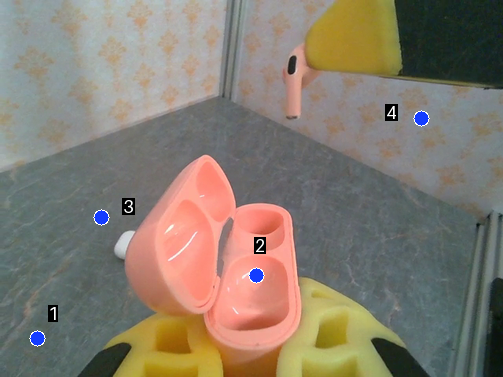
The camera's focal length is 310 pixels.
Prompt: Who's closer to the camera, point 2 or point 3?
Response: The nearer one is point 2.

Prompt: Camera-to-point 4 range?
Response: Looks like 0.654 m.

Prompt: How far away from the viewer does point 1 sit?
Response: The camera is 0.332 m from point 1.

